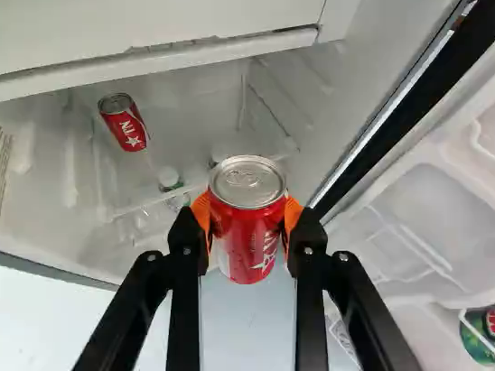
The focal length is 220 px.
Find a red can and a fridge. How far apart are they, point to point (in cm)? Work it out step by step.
Red can: at (247, 197), depth ≈ 13.8 cm
Fridge: at (362, 63), depth ≈ 27.1 cm
Difference in the image plane ≈ 20.7 cm
Depth difference = 27.1 - 13.8 = 13.3 cm
Total distance = √(difference in the image plane² + depth difference²) = √(20.7² + 13.3²) = 24.6 cm
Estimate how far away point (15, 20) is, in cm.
13.5
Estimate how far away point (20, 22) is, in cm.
13.6
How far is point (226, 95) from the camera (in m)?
0.594
